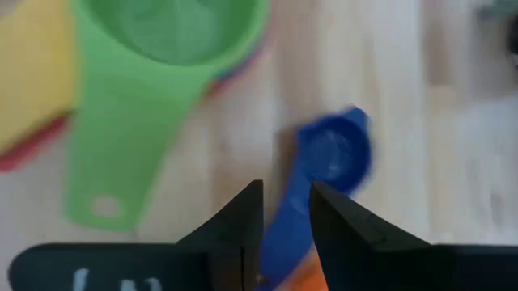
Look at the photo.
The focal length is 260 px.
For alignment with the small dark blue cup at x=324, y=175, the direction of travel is right.
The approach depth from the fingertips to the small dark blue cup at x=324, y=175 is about 0.057 metres.
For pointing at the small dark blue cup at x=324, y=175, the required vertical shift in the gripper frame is down.
